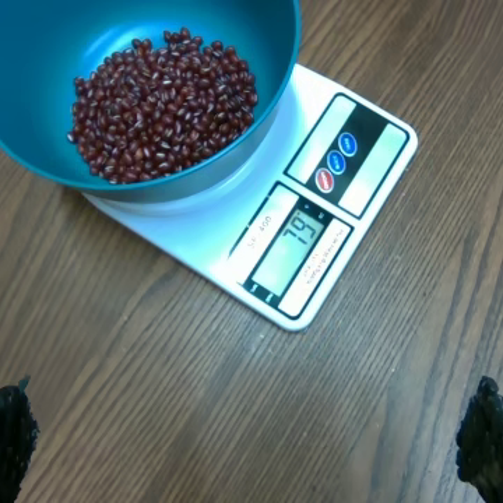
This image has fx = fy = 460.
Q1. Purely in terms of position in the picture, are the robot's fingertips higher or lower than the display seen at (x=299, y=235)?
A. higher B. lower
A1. B

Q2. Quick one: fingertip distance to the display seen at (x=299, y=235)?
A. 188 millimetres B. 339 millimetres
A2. A

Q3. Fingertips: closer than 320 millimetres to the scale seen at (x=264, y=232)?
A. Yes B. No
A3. A

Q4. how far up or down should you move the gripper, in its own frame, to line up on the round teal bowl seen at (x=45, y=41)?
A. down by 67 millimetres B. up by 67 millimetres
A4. B

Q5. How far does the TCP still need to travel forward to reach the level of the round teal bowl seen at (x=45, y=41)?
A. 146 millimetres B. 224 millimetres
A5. B

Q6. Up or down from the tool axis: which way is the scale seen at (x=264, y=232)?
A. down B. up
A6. A

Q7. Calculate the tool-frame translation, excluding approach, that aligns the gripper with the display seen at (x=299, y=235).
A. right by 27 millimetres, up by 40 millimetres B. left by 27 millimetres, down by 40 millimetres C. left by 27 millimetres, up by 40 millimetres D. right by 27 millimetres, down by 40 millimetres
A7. D

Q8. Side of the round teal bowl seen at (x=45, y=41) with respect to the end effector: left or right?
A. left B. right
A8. A

